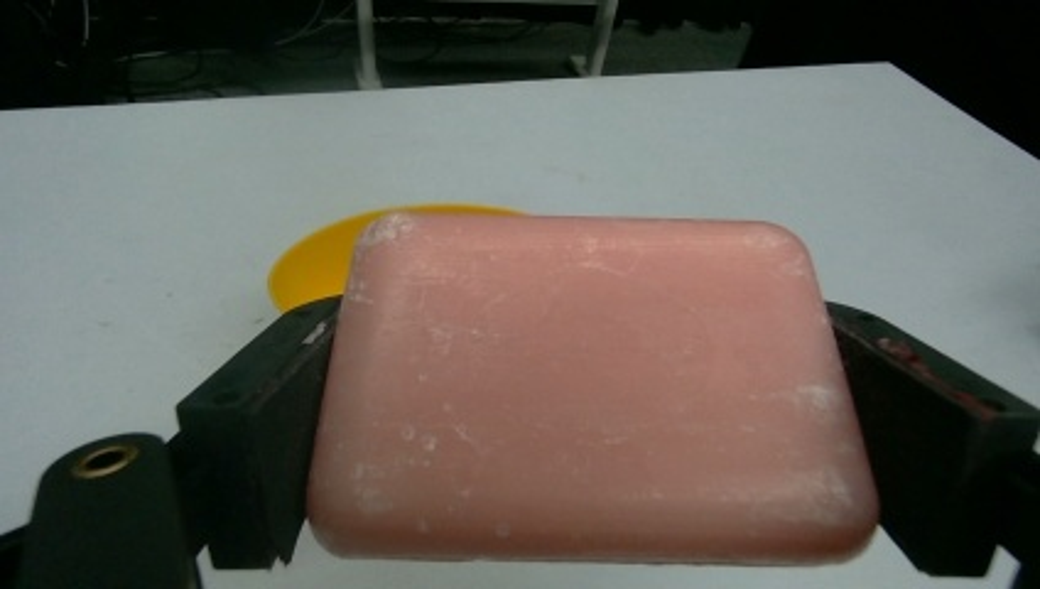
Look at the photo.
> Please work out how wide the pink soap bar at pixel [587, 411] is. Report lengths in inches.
2.0 inches
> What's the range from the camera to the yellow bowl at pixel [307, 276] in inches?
8.0 inches
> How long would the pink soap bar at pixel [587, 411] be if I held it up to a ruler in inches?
2.9 inches
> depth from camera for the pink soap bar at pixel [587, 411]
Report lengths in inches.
2.8 inches
